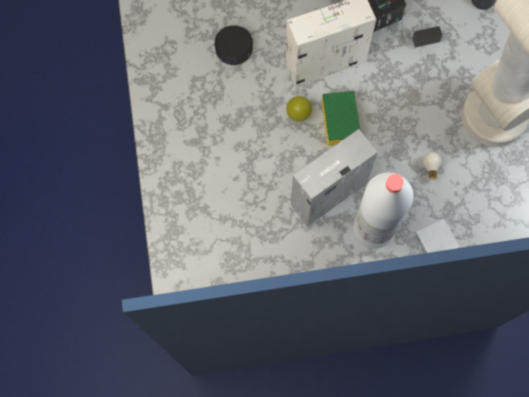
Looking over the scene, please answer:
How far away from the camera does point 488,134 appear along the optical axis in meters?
1.769

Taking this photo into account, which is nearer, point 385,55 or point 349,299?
point 349,299

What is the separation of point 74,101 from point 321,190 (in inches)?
56.69

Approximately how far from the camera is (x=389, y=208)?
58.82 inches

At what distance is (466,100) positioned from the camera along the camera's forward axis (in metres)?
1.795

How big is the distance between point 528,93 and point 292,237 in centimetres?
54.8

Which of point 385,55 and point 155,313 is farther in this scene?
point 385,55

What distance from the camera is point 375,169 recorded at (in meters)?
1.785

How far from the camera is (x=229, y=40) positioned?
183.8 cm

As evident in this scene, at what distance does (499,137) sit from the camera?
1766 mm

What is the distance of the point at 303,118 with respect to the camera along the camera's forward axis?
1782mm

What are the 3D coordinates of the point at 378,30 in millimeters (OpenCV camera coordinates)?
(257, -378, 1881)

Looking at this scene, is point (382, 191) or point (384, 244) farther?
point (384, 244)

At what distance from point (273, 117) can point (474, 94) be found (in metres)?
0.434

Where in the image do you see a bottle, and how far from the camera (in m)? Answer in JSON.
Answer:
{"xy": [383, 209], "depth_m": 1.501}

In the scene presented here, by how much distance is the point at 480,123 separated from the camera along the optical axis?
5.827ft

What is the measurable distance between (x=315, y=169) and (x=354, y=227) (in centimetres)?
21.6

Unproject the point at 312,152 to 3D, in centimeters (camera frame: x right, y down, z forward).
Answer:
(10.2, -9.9, 179.8)
